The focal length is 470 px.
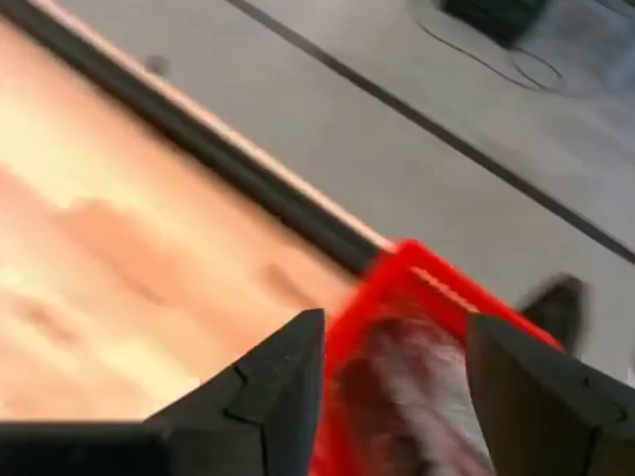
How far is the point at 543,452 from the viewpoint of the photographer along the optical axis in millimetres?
68

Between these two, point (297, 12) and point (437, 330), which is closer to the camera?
point (437, 330)

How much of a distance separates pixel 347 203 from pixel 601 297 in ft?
3.01

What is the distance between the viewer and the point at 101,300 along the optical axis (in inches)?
10.97

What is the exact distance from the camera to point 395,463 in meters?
0.21

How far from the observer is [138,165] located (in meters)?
0.34

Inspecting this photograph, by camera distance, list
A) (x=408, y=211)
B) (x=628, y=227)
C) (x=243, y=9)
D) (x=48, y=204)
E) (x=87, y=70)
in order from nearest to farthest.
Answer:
(x=48, y=204) → (x=87, y=70) → (x=408, y=211) → (x=628, y=227) → (x=243, y=9)

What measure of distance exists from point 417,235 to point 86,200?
51.19 inches

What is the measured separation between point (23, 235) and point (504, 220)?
1.60 m

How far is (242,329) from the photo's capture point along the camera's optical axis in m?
0.29

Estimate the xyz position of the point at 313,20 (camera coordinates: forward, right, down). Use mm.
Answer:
(2158, -15, -987)

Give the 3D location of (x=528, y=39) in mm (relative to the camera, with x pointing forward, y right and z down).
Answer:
(2524, 1168, -1094)

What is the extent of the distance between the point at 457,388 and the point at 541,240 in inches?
61.94

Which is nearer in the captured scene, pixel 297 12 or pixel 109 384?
pixel 109 384

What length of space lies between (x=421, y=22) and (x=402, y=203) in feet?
4.23

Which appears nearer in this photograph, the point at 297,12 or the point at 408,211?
the point at 408,211

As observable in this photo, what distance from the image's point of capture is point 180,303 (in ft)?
0.94

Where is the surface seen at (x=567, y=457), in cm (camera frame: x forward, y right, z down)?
(6.2, 3.4, 3.0)

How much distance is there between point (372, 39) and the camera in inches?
85.77

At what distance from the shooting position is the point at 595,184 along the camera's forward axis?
74.47 inches

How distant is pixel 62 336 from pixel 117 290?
3.7cm

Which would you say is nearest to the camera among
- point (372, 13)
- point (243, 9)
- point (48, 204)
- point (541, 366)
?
point (541, 366)

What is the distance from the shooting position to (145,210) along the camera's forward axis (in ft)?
1.05
